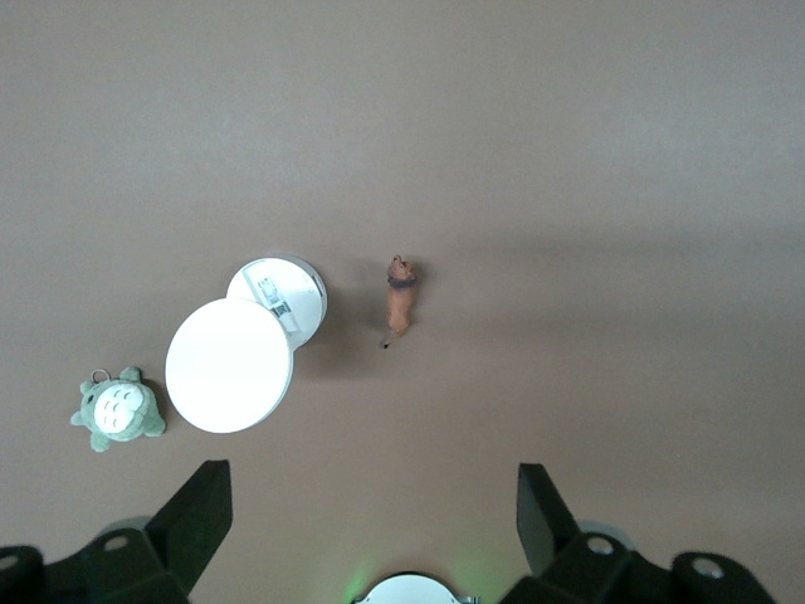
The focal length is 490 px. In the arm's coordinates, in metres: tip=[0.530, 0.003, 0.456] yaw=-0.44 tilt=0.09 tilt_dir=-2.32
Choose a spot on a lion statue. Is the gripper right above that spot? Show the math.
Lion statue: pixel (400, 293)
Where the gripper would land: (407, 300)
Error right in the image ≈ -0.006 m
Error up in the image ≈ 0.009 m
Image right, in the arm's axes = (cos(yaw), sin(yaw)) = (cos(-0.44), sin(-0.44)) = (0.905, -0.426)
Image up, in the arm's axes = (-sin(yaw), cos(yaw)) = (0.426, 0.905)
Move = error right × image right + error up × image up = -0.006 × (0.905, -0.426) + 0.009 × (0.426, 0.905) = (-0.002, 0.011) m
New position = tip + move = (0.530, 0.003) + (-0.002, 0.011) = (0.528, 0.014) m
Length of the move = √((-0.002)² + 0.011²) = 0.011 m
Lined up (within 0.02 m)? 0.011 < 0.02, so yes
